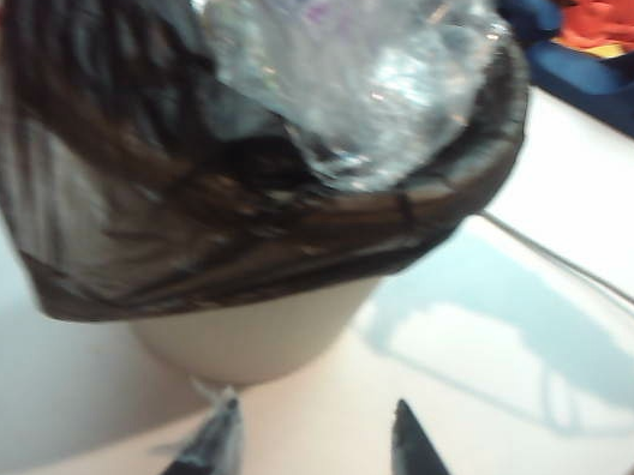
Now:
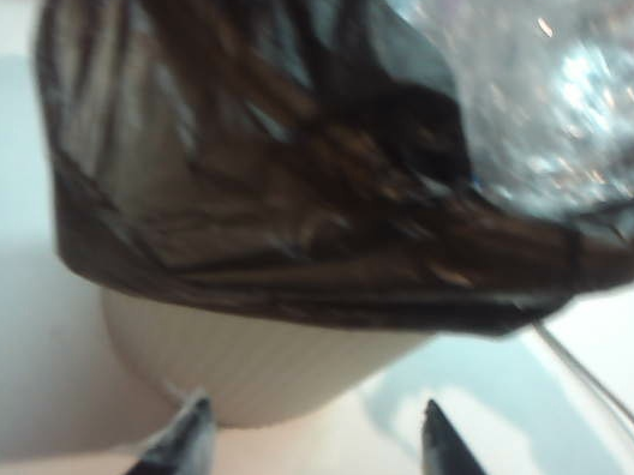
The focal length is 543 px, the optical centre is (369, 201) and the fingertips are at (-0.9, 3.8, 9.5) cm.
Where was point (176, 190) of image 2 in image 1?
[104, 249]
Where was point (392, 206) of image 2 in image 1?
[250, 220]
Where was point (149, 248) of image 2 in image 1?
[93, 293]
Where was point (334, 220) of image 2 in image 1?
[214, 239]
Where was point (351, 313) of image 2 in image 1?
[256, 292]
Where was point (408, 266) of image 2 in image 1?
[284, 252]
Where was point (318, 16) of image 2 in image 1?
[166, 109]
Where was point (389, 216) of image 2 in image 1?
[250, 227]
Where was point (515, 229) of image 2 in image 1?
[350, 207]
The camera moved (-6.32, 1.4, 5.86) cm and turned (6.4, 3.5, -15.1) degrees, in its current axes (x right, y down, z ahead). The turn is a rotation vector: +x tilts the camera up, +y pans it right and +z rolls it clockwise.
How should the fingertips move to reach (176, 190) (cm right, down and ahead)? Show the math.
In image 1: (104, 249)
Lens distortion: small
Without the rotation = (104, 249) rotated by (-6.4, -3.5, 15.1) degrees = (48, 234)
Shift in x = 48 - 176 = -128 px
Pixels from centre = 48 - 369 = -321 px
Depth = (focal length * move right - pixels from centre * move ahead) / shift = (543 * (-6.32) - (-321) * 5.86) / (-128) = (-3431.76 - (-1881.06)) / (-128) = -1550.7 / (-128) = 12.1 cm
Right of the camera = (x - centre x) * depth / focal length = (176 - 369) * 12.1 / 543 = -4.3 cm
Down from the camera = (y - centre y) * depth / focal length = (190 - 201) * 12.1 / 543 = -0.2 cm
Offset = (right, down, depth) - fingertips = (-4.3, -0.2, 12.1) - (-0.9, 3.8, 9.5) = (-3.4, -4.0, 2.6) cm
Between the fingers? no
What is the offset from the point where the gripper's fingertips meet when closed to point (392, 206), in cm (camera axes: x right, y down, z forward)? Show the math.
In image 1: (250, 220)
Lens distortion: small
Without the rotation = (250, 220) rotated by (-6.4, -3.5, 15.1) degrees = (205, 244)
Shift in x = 205 - 392 = -187 px
Pixels from centre = 205 - 369 = -164 px
Depth = (focal length * move right - pixels from centre * move ahead) / shift = (543 * (-6.32) - (-164) * 5.86) / (-187) = (-3431.76 - (-961.04)) / (-187) = -2470.72 / (-187) = 13.2 cm
Right of the camera = (x - centre x) * depth / focal length = (392 - 369) * 13.2 / 543 = 0.6 cm
Down from the camera = (y - centre y) * depth / focal length = (206 - 201) * 13.2 / 543 = 0.1 cm
Offset = (right, down, depth) - fingertips = (0.6, 0.1, 13.2) - (-0.9, 3.8, 9.5) = (1.5, -3.7, 3.7) cm
Between the fingers? no
